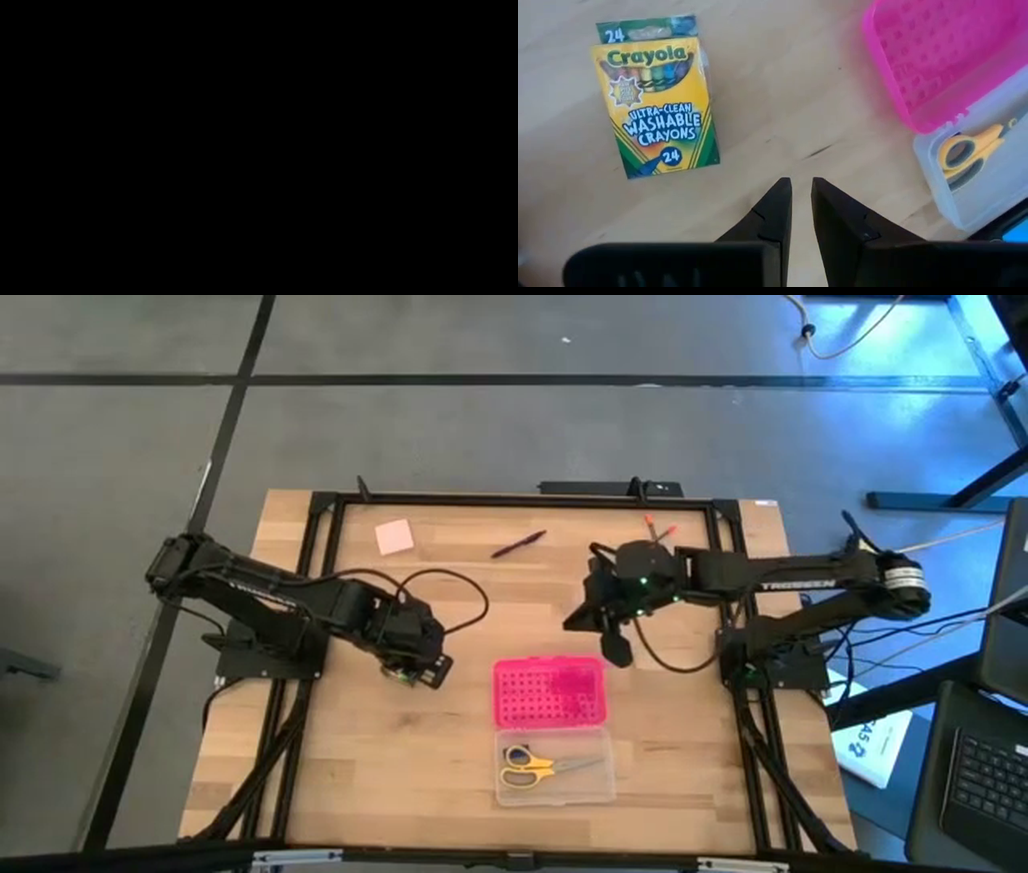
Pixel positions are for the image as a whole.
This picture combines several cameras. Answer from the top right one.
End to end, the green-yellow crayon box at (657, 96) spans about twelve centimetres.
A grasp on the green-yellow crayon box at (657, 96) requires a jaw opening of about seven centimetres.
